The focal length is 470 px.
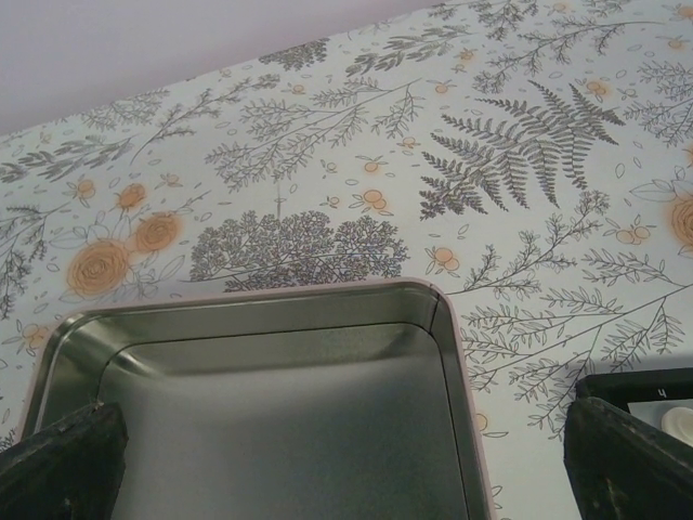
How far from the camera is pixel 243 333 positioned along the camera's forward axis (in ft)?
0.76

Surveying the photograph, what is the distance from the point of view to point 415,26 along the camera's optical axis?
14.99 inches

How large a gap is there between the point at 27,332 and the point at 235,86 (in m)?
0.23

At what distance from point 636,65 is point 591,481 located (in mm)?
353

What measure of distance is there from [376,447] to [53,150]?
31.2 centimetres

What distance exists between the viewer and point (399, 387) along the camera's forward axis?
0.24m

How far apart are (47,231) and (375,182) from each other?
8.65 inches

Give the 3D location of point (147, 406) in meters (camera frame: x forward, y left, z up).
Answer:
(0.243, 0.105, -0.077)

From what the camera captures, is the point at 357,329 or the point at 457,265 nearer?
the point at 357,329

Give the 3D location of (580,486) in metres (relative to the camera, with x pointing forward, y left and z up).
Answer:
(0.090, -0.044, -0.043)

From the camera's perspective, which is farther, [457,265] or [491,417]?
[457,265]

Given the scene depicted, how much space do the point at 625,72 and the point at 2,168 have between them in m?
0.46

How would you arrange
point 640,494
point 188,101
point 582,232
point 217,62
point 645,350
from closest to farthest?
point 640,494, point 645,350, point 582,232, point 188,101, point 217,62

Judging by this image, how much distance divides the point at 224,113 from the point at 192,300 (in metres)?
0.19

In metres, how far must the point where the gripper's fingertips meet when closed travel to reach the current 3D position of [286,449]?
0.15

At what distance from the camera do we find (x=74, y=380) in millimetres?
222

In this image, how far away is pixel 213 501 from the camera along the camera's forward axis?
21.9 centimetres

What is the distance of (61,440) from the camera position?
75mm

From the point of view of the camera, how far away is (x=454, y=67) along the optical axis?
0.35m

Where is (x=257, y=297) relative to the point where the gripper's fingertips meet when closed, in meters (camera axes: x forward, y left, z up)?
(0.111, 0.039, 0.018)

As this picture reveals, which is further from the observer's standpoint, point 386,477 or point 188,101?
point 188,101

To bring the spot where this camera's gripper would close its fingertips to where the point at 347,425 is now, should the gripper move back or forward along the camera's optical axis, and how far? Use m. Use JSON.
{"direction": "forward", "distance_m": 0.136}

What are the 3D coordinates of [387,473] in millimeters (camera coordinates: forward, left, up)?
(219, -19, -100)

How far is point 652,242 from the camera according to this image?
0.27 metres

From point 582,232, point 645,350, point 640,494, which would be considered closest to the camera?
point 640,494

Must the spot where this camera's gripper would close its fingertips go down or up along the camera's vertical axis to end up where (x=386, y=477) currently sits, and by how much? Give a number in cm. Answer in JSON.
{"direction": "down", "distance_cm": 6.7}

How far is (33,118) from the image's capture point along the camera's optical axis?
365 millimetres
